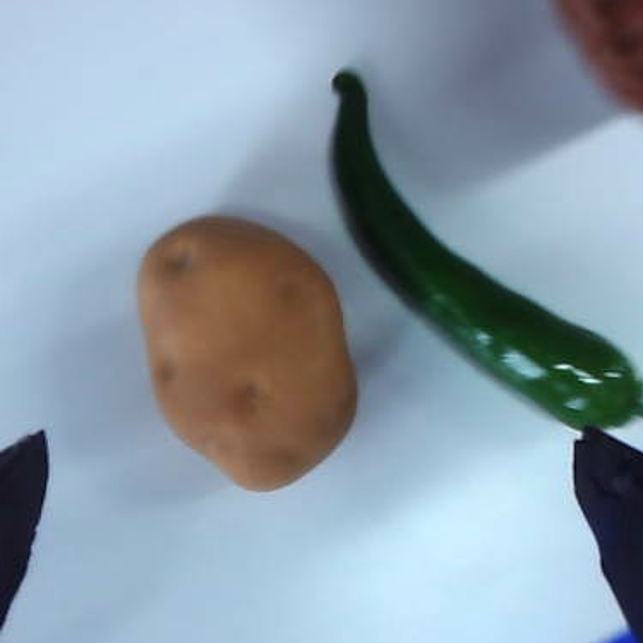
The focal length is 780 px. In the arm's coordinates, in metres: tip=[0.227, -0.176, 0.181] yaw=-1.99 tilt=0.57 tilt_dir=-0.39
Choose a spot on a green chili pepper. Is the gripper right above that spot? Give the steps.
Green chili pepper: at (472, 309)
Where the gripper would land: (325, 462)
Error right in the image ≈ 0.049 m
Error up in the image ≈ 0.049 m
Image right, in the arm's axes = (cos(yaw), sin(yaw)) = (cos(-1.99), sin(-1.99)) = (-0.407, -0.913)
Image up, in the arm's axes = (-sin(yaw), cos(yaw)) = (0.913, -0.407)
Move = error right · image right + error up · image up = 0.049 · (-0.407, -0.913) + 0.049 · (0.913, -0.407) = (0.025, -0.065) m
Goal = tip + move = (0.227, -0.176) + (0.025, -0.065) = (0.252, -0.241) m
Length of the move = √(0.025² + (-0.065)²) = 0.070 m
Lined up (within 0.02 m)? 0.070 ≥ 0.02, so no
